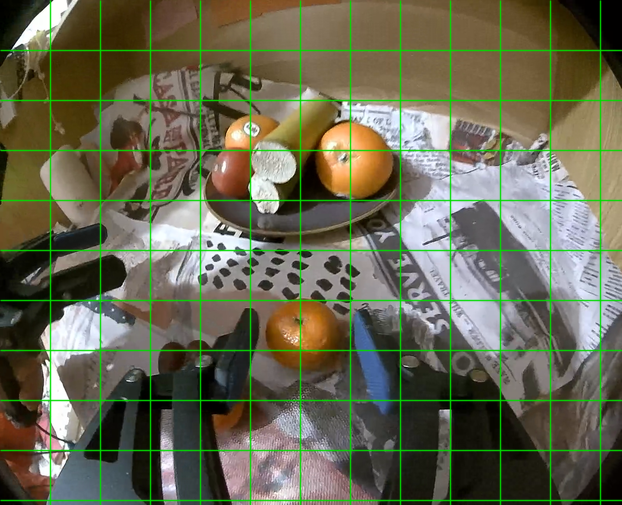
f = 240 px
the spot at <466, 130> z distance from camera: 9.9 in.
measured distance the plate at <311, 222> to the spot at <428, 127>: 9.9 in.
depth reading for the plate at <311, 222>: 7.2 in.
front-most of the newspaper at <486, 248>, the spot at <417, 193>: The newspaper at <486, 248>.
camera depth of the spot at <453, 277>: 5.8 in.
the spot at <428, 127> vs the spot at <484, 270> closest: The spot at <484, 270>.
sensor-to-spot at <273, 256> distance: 7.1 in.
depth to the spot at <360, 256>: 6.6 in.
